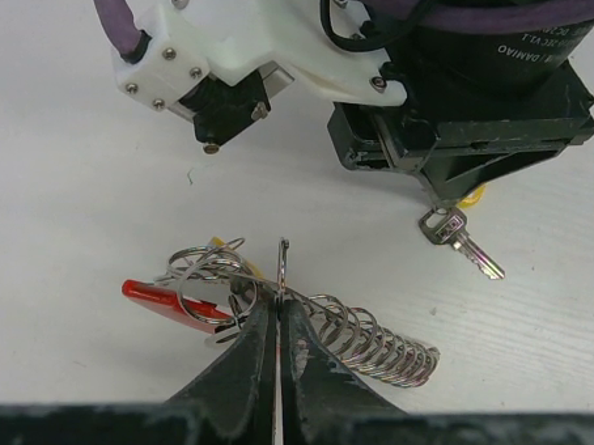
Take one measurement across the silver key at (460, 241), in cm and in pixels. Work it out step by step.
Actual size ≈ 5.2 cm
Endpoints: (430, 210), (498, 279)
Apparent size = √((498 - 430)² + (279 - 210)²) = 97 px
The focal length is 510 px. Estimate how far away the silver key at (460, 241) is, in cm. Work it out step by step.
Distance from the camera = focal length × actual size / apparent size = 510 × 5.2 / 97 = 27.3 cm
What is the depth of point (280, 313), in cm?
13.1
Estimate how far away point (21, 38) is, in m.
0.35
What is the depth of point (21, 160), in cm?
32.1
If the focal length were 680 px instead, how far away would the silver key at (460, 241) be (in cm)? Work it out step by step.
Distance from the camera = focal length × actual size / apparent size = 680 × 5.2 / 97 = 36.5 cm
